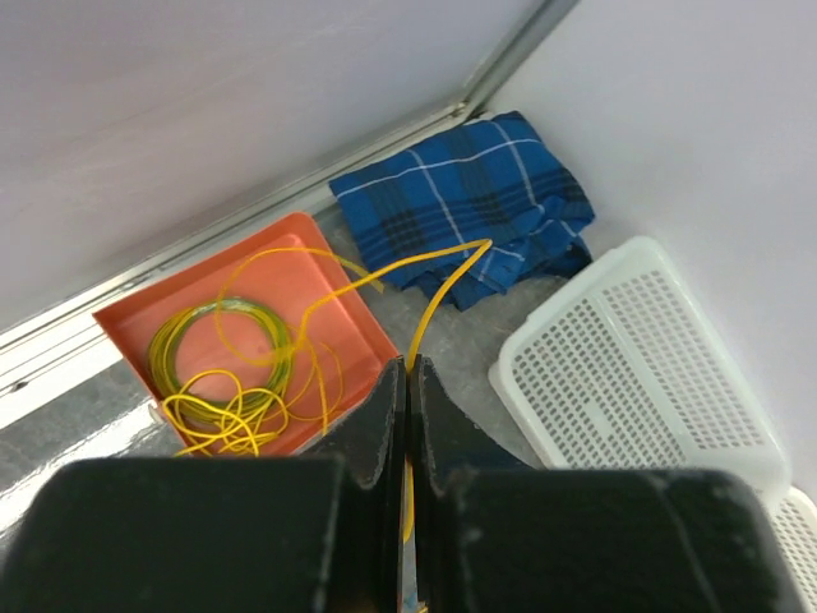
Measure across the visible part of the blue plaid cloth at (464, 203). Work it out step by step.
Physical size ≈ 18.4 cm
Endpoints: (434, 135), (502, 291)
Apparent size = √((502 − 434)² + (291 − 135)²) = 170 px
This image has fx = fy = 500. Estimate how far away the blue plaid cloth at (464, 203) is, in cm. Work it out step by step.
Depth = focal length × physical size / apparent size = 500 × 18.4 / 170 = 54.1 cm
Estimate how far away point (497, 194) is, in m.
0.535
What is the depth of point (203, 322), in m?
0.471
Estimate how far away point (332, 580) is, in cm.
3.5
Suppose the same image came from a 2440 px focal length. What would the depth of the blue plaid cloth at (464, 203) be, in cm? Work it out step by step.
Depth = focal length × physical size / apparent size = 2440 × 18.4 / 170 = 264.1 cm
